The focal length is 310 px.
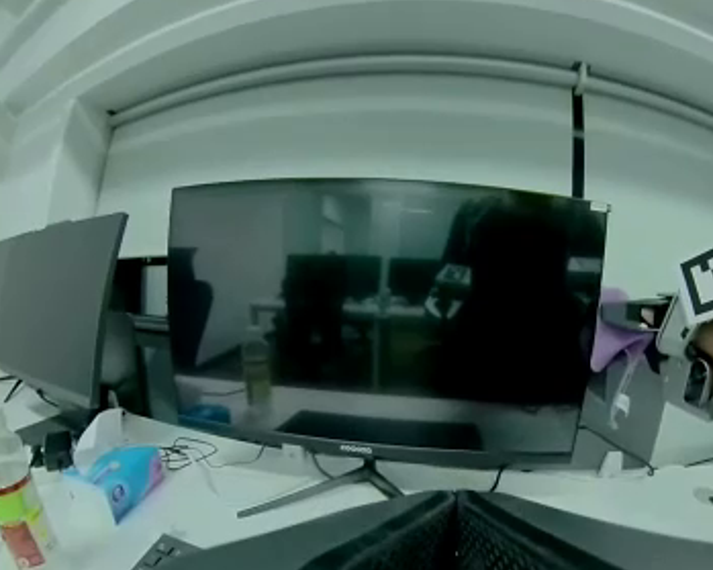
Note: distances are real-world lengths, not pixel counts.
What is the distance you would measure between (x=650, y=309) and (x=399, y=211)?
0.307 metres

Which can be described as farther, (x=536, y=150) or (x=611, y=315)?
(x=536, y=150)

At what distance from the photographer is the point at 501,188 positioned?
0.355 meters

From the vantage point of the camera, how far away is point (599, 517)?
0.947ft

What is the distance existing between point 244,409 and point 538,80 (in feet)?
3.556

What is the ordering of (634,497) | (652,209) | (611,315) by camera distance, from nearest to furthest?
(611,315) → (634,497) → (652,209)

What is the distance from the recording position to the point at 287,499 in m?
0.431

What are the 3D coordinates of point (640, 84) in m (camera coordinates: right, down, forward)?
(0.777, -0.668, 0.617)

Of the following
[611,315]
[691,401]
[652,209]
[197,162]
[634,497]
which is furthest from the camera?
[197,162]

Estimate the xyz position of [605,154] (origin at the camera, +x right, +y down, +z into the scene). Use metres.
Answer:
(0.665, -0.412, 0.676)

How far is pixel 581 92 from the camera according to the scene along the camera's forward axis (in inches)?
27.75

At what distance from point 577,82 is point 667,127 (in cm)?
32.4

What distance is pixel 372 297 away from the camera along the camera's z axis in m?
0.398

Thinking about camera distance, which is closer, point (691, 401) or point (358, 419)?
point (691, 401)

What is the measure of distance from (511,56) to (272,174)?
779 mm

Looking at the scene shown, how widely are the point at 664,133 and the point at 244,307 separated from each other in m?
1.186

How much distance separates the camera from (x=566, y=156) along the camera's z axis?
71.3 centimetres

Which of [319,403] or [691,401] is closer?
[691,401]

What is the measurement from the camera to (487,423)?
0.354 m

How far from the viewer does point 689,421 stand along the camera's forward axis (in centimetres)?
51.3

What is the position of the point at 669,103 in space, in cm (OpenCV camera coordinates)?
(87.4, -62.9, 58.6)

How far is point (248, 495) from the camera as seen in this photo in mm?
449

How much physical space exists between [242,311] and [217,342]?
66 millimetres
